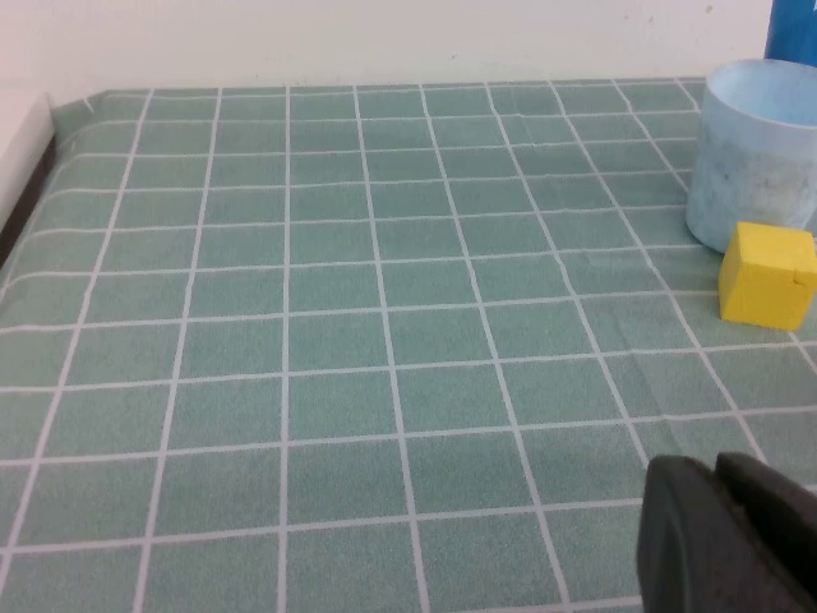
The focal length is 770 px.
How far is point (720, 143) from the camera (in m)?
0.400
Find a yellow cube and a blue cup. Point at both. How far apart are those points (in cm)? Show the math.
Yellow cube: at (767, 280), depth ~ 37.4 cm
Blue cup: at (793, 24), depth ~ 41.0 cm
Offset across the image ~ 13.9 cm
Depth offset = 41.0 - 37.4 = 3.6 cm
Straight-line distance = sqrt(offset across the image**2 + depth offset**2) = sqrt(13.9**2 + 3.6**2) = 14.4 cm
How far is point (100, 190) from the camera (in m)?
0.478
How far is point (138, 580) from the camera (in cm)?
28.0
